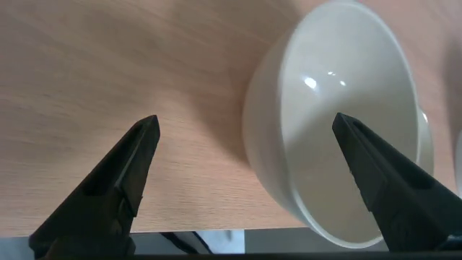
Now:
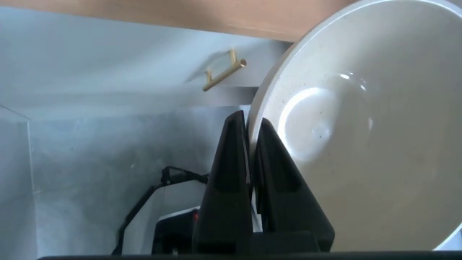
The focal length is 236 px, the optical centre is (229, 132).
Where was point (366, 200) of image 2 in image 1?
out of view
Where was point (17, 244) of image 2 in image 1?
out of view
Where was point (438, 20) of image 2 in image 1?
out of view
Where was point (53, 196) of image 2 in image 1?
out of view
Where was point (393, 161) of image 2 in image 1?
out of view
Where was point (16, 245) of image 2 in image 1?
out of view
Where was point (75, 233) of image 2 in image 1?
out of view
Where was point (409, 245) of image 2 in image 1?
out of view
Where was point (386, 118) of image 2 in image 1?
out of view
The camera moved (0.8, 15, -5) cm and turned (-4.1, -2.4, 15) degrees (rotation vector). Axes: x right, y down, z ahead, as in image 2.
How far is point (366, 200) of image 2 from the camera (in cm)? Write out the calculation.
Same point in image 1: out of view, so can't triangulate
Depth by eye ≈ 15.3 cm
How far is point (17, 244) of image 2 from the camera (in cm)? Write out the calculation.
Same point in image 1: out of view, so can't triangulate
Depth by eye ≈ 60.4 cm
